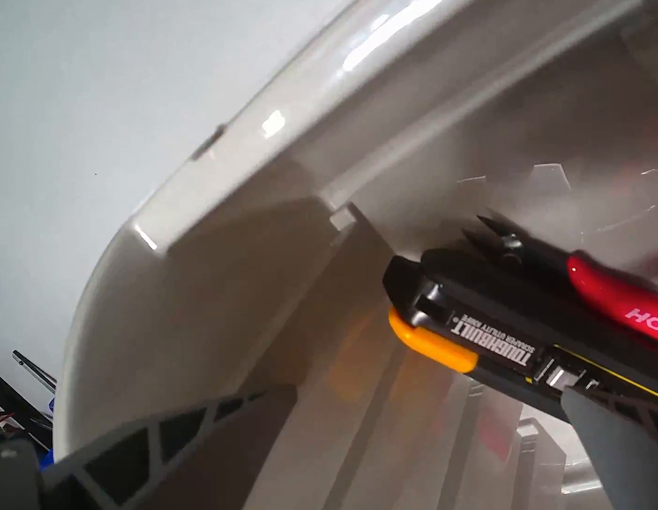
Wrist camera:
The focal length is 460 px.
<question>Quick one: depth of the spot at pixel (641,344)? Tell me briefly.</question>
<answer>Close to 13.5 centimetres.</answer>
<question>The spot at pixel (519,119) is how far from the camera? Tell me briefly.</question>
<answer>Looks like 12.7 centimetres.</answer>
<question>Work out how far the spot at pixel (602,148) is from the camera's viewpoint. Tell me briefly.</question>
<answer>The depth is 12.0 centimetres.</answer>
<question>what depth is the spot at pixel (136,16) at
Tell me briefly.</question>
<answer>Roughly 16.7 centimetres.</answer>
<question>For the log: distance between the spot at pixel (602,148) and the spot at pixel (545,110)? Tell me briefly.</question>
<answer>I get 2.1 centimetres.</answer>
<question>For this image, determine the depth of the spot at pixel (545,110). Tell me briefly.</question>
<answer>That's 12.1 centimetres.</answer>
<question>please estimate depth for the spot at pixel (466,341)
Tell me briefly.</question>
<answer>The camera is 14.6 centimetres from the spot at pixel (466,341).</answer>
<question>What's the distance to the spot at pixel (570,285) from the camera position? Tell me briefly.</question>
<answer>About 15.1 centimetres.</answer>
